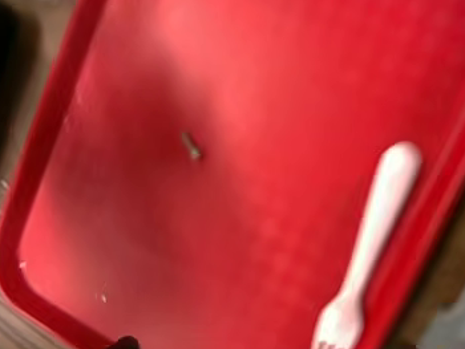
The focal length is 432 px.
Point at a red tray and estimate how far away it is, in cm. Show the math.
Position in the image: (176, 281)
Edges: (65, 33), (443, 226)
Apparent size = sqrt((443 - 65)^2 + (226 - 33)^2) = 424 px
Physical size ≈ 30.2 cm
Depth = focal length * physical size / apparent size = 432 * 30.2 / 424 = 30.8 cm
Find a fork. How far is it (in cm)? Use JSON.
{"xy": [367, 262], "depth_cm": 27.5}
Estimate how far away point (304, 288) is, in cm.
29.2
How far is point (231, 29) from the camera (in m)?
0.304
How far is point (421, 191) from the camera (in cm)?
27.0
